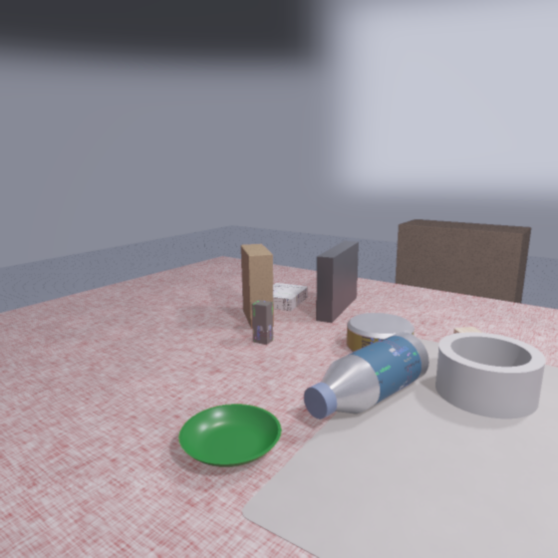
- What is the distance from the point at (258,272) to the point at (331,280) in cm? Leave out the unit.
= 10.9
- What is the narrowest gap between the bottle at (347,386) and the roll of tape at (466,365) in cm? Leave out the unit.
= 0.9
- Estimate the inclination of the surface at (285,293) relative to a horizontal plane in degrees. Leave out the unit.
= 1
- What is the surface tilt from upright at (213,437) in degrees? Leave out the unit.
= 89
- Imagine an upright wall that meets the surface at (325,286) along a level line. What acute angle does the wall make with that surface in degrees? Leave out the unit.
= 0
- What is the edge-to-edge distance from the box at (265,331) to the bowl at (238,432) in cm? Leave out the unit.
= 17.7
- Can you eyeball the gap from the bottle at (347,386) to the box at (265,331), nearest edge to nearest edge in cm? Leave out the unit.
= 15.1
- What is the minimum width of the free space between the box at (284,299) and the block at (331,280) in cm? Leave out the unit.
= 5.2
